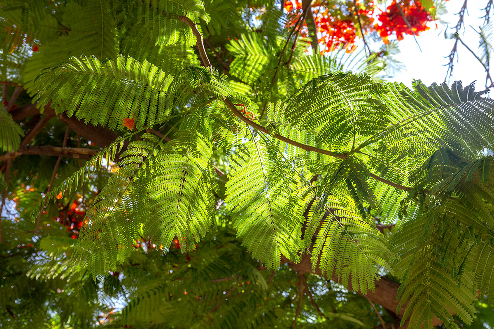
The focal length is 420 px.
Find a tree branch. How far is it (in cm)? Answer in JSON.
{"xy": [262, 127], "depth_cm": 75.2}
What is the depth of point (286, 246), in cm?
83.7
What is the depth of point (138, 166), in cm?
79.4
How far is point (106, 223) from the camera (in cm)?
77.4
